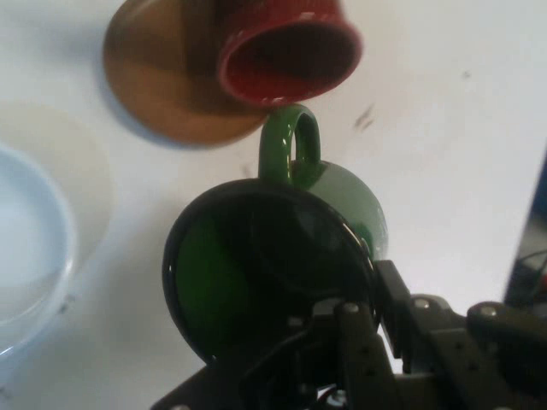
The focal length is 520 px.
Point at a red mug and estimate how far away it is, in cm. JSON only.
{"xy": [286, 47], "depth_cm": 39.9}
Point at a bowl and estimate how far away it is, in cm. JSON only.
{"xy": [30, 247], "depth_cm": 38.5}
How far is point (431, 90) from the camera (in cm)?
45.1
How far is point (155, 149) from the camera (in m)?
0.414
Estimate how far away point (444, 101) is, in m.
0.450
